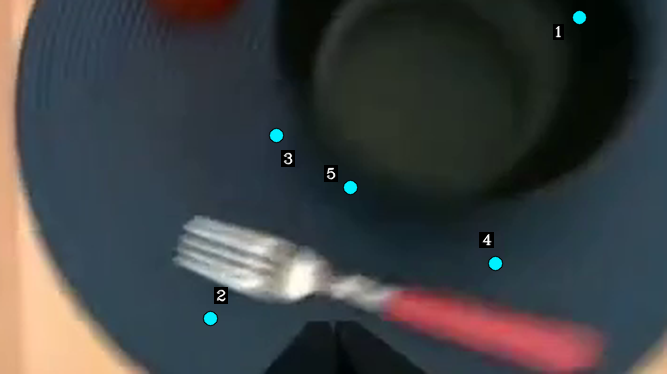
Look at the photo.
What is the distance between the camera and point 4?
0.300 metres

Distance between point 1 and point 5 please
0.138 metres

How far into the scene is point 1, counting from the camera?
0.318 metres

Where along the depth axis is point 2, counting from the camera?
0.286 metres

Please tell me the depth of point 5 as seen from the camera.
0.310 metres

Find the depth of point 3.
0.315 metres

